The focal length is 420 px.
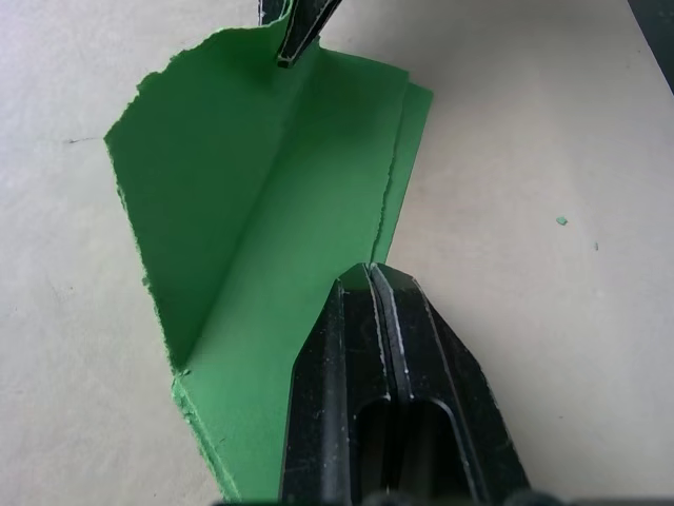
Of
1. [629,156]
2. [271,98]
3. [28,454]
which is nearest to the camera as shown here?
[28,454]

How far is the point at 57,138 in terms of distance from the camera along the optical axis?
11.7 cm

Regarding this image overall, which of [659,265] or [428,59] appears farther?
[428,59]

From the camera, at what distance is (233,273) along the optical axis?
0.099m

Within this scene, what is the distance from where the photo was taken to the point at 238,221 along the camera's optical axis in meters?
0.101

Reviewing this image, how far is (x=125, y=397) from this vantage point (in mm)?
89

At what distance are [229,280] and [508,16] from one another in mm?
147

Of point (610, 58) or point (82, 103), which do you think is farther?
point (610, 58)

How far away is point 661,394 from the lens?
0.100m

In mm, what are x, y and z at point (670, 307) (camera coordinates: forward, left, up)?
(112, -91, -15)

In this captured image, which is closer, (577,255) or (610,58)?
(577,255)

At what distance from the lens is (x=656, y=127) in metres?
0.140

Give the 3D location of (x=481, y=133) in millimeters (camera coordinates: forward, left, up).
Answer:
(133, -47, 38)

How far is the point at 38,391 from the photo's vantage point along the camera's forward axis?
3.49 inches

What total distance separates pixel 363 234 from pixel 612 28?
0.141 meters

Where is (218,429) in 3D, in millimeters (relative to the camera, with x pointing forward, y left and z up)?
(83, 24, -36)

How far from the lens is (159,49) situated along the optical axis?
0.136 meters

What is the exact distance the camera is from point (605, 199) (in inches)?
4.96

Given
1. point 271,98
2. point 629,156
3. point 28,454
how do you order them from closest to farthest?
1. point 28,454
2. point 271,98
3. point 629,156

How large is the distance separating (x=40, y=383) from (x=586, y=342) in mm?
129

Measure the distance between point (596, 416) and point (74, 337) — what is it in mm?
123

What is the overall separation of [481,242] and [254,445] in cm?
7.7

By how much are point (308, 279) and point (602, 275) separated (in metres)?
0.082
